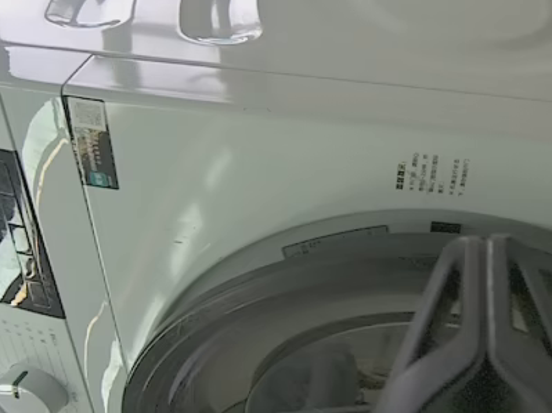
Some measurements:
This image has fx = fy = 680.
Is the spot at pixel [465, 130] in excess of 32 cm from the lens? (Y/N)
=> Y
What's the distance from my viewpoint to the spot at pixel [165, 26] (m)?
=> 0.520 m
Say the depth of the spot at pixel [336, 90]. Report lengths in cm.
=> 44.8 cm
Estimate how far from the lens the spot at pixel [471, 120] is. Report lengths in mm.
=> 414 mm
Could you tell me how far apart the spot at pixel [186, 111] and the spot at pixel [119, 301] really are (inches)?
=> 7.1 in
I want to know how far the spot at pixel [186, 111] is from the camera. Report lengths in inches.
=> 17.4 in
